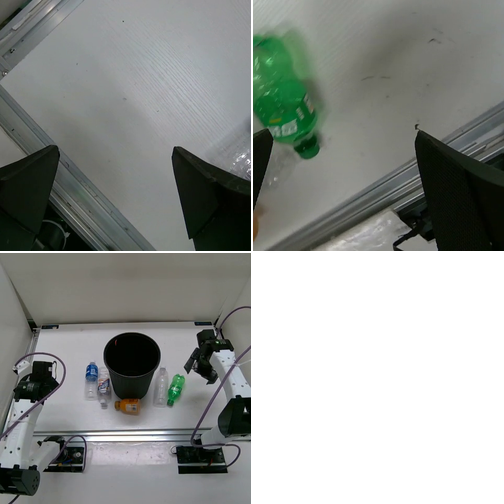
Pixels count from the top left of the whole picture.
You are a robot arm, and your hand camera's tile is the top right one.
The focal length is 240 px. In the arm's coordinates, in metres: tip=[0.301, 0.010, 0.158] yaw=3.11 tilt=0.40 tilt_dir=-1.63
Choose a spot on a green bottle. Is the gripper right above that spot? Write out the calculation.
Green bottle: pixel (273, 96)
Where the gripper would land: (346, 60)
Gap right in the image ≈ -0.070 m
Gap up in the image ≈ -0.018 m
Image right, in the arm's axes = (cos(yaw), sin(yaw)) = (cos(3.11), sin(3.11)) = (-1.000, 0.032)
Image up, in the arm's axes = (-sin(yaw), cos(yaw)) = (-0.032, -1.000)
Move = gap right × image right + gap up × image up = -0.070 × (-1.000, 0.032) + (-0.018) × (-0.032, -1.000) = (0.071, 0.016) m
New position = tip + move = (0.301, 0.010) + (0.071, 0.016) = (0.372, 0.026) m
Length of the move = √(0.071² + 0.016²) = 0.073 m
Lined up (within 0.02 m)? 0.073 ≥ 0.02, so no
